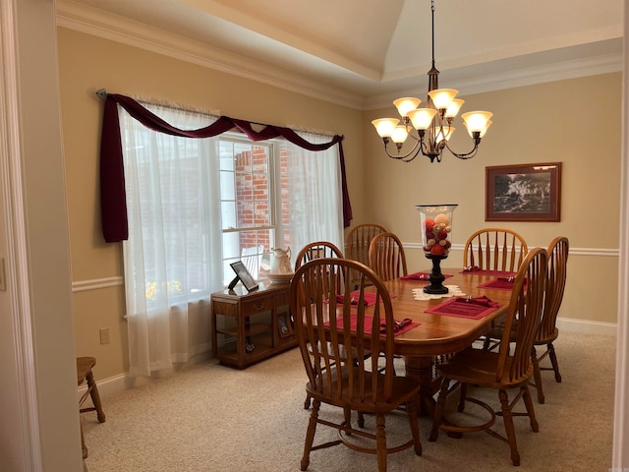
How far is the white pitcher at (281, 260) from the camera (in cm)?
428.9
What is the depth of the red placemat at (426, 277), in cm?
356.4
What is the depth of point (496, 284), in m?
3.266
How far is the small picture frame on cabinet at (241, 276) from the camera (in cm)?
397.5
